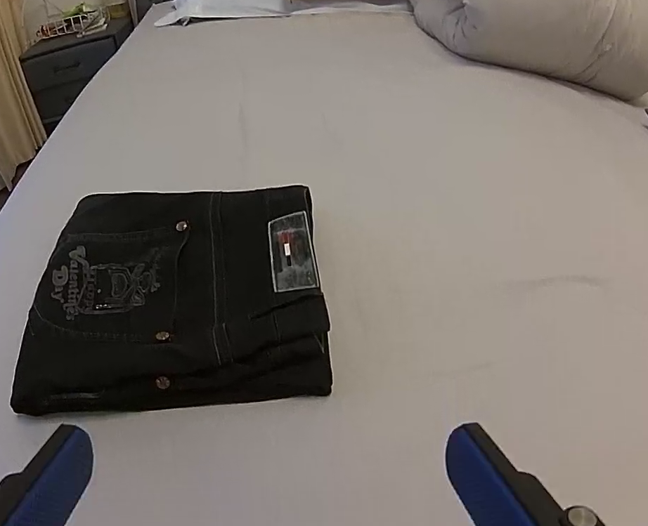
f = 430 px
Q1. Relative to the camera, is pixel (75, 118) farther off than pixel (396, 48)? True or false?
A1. false

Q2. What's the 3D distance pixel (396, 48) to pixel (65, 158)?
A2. 87.8 centimeters

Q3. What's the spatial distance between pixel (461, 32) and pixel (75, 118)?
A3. 96.1 centimeters

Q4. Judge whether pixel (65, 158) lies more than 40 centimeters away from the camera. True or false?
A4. true

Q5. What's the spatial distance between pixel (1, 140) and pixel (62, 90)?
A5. 38.9 centimeters

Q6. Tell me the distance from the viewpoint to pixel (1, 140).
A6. 154.0 centimeters

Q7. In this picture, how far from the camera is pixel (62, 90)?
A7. 171.0 centimeters

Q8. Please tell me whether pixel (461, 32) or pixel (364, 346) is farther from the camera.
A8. pixel (461, 32)

